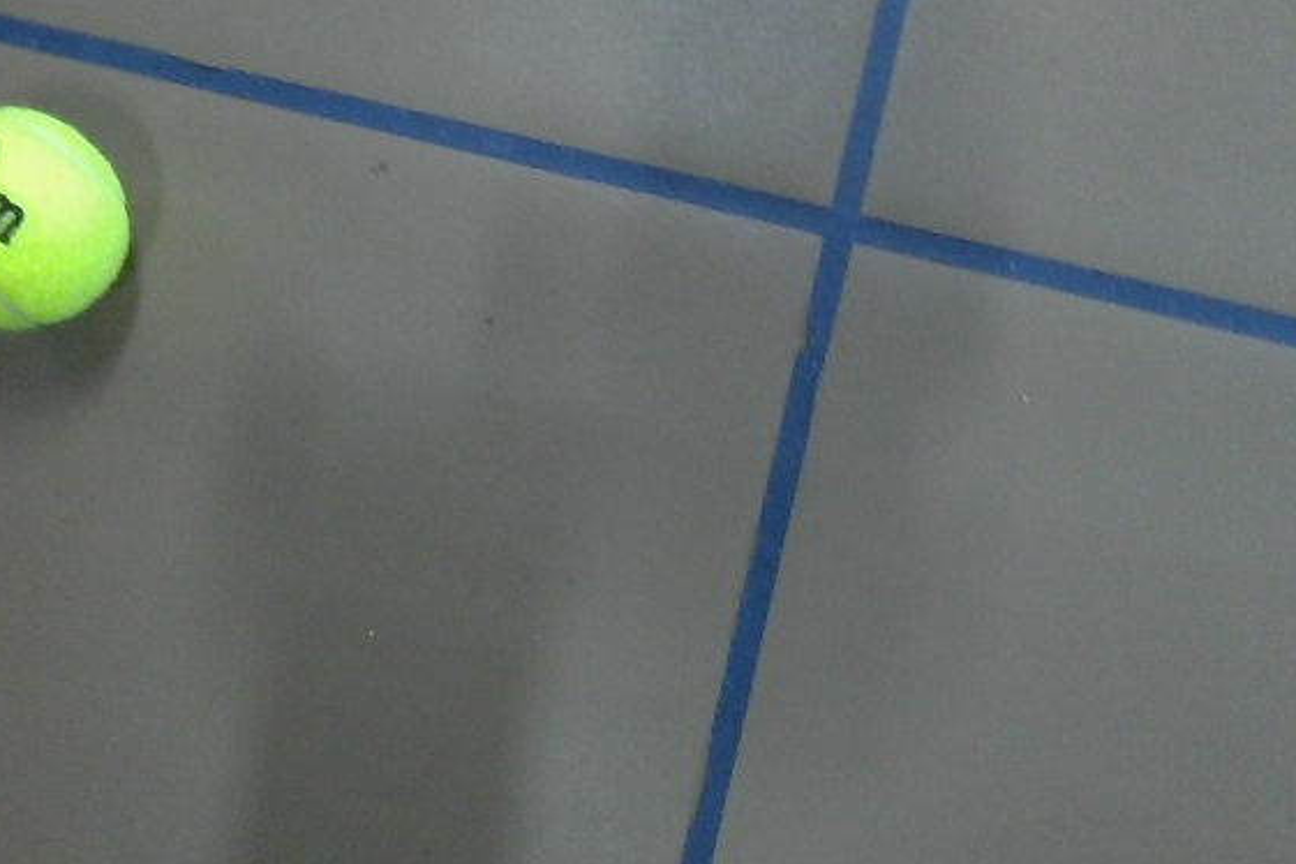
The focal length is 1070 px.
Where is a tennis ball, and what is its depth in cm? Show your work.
Position in the image: (3, 206)
Opposite edges: (4, 107), (4, 329)
Size in pixels = 329 - 107 = 222 px
Physical size: about 6.7 cm
Depth = focal length * physical size / size in pixels = 1070 * 6.7 / 222 = 32.3 cm
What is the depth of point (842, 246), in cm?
36.5
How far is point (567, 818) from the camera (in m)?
0.355
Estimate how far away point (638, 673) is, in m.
0.358
